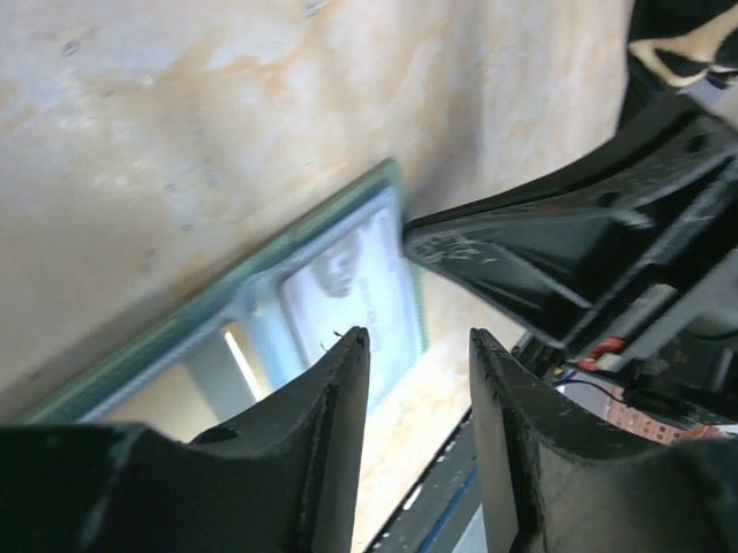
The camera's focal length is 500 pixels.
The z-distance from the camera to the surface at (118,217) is 12cm.
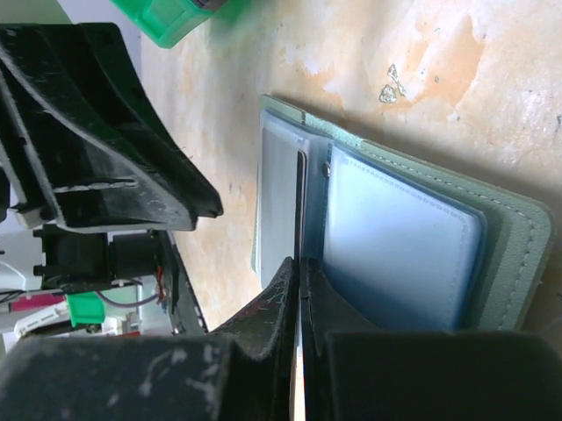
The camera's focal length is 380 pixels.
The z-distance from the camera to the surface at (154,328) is 78cm.
